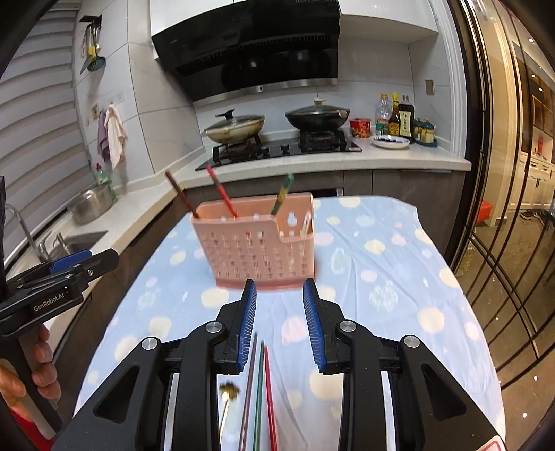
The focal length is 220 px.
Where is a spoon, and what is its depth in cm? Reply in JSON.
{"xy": [230, 392], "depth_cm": 21.5}
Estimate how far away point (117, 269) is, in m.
0.497
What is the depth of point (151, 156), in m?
0.816
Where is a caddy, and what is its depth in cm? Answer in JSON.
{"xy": [257, 243], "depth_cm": 31.4}
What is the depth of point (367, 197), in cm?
57.9
